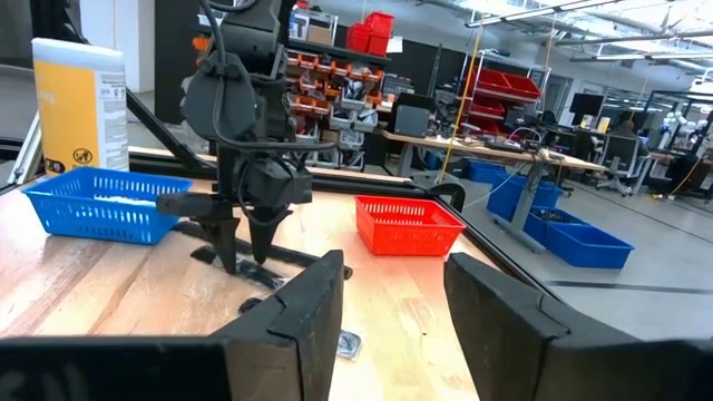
What's the camera's distance to pixel x=399, y=315?
That's 40.4 centimetres.
What's the distance to pixel x=435, y=296 from the camera position?
Looks like 45.6 centimetres.
Estimate the distance between the camera and pixel x=598, y=272.
289.1 centimetres.
